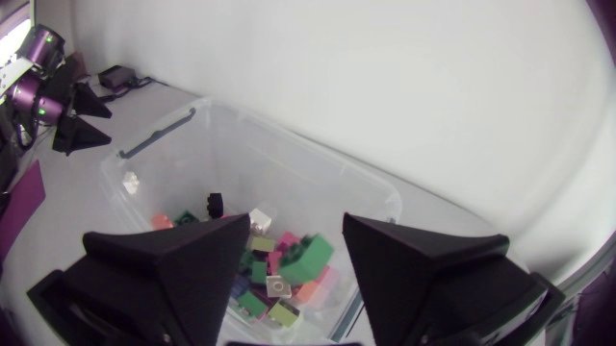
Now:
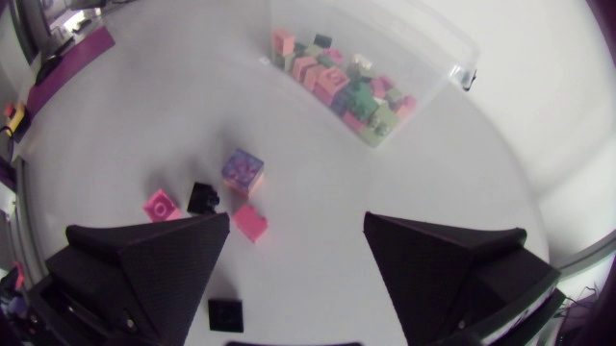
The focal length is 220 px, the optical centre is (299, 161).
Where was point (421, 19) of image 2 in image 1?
[311, 167]
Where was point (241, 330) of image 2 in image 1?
out of view
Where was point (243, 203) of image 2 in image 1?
out of view
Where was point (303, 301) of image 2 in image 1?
out of view
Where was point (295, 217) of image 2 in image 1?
out of view
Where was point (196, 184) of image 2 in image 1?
out of view
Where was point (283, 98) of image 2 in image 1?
hidden
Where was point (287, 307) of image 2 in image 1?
out of view
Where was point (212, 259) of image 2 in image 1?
on the gripper
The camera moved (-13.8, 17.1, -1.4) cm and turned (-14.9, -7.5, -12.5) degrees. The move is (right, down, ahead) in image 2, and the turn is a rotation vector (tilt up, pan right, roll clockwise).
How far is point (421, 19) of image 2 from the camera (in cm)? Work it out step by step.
Match in image 1: (311, 167)
Lens distortion: too large to triangulate
Estimated depth: about 24.6 cm
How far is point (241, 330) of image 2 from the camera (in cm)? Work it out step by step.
Match in image 1: out of view, so can't triangulate
Estimated depth: about 14.9 cm
